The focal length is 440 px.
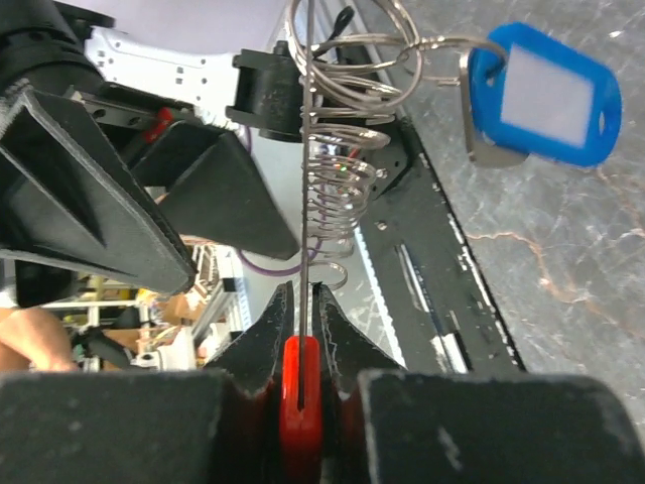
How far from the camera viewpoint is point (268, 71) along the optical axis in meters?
0.384

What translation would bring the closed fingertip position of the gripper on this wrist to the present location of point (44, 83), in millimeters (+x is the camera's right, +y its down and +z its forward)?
(-122, -90, 46)

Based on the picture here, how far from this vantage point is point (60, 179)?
0.496ft

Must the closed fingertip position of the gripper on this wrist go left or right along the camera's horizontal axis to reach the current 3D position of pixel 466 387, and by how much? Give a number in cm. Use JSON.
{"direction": "right", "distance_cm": 1.7}

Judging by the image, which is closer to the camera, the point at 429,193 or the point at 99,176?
the point at 99,176

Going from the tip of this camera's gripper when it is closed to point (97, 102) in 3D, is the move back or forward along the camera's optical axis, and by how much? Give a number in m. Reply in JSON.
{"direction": "forward", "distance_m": 0.027}

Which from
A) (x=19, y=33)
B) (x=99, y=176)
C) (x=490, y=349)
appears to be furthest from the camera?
(x=490, y=349)

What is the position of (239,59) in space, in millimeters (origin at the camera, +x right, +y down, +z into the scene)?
(-75, -164, 391)

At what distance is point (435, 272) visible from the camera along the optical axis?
391 millimetres

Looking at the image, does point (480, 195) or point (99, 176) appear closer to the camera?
point (99, 176)

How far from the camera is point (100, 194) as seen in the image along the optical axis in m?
0.148

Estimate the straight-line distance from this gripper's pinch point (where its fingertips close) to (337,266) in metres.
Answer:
0.352

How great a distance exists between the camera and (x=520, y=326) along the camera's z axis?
320mm

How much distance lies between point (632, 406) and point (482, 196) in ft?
0.565

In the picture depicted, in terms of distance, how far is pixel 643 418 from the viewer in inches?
9.93

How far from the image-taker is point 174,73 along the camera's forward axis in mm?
424

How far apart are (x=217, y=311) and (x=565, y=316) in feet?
2.277

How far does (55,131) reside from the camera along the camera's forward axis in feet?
0.446

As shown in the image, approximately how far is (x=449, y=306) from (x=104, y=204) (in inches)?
11.89

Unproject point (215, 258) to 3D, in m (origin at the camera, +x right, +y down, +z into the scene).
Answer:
(-0.231, 0.036, 0.929)

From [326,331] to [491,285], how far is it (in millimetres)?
276

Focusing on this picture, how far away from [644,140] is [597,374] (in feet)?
0.470

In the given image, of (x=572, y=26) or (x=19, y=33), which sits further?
(x=572, y=26)

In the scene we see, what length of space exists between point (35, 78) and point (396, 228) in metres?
0.320

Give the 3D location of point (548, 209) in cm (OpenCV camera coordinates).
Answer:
(15.6, -2.3, 30.5)

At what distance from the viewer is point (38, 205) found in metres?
0.158

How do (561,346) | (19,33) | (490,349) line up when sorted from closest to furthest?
(19,33), (561,346), (490,349)
